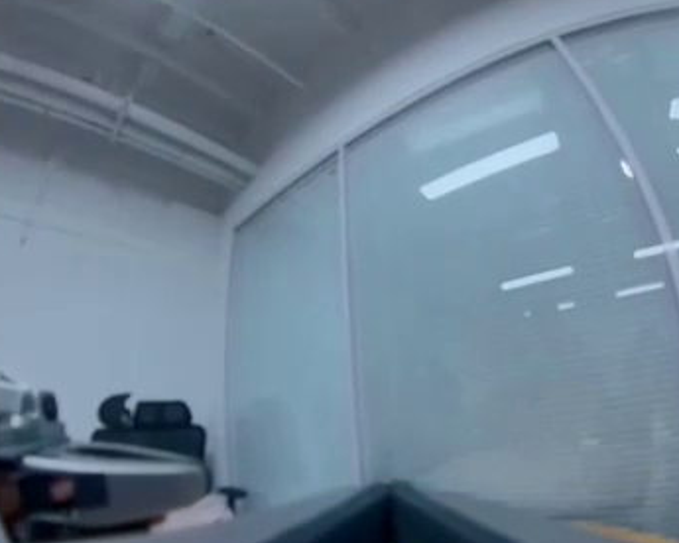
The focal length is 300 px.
What depth would a depth sensor at the camera report for pixel column 115, row 311?
Answer: 1.66 metres.
distance from camera to pixel column 260, row 156?
Answer: 2.29 metres.
Camera-to-pixel column 388, row 227 range?
Answer: 1.19 metres.
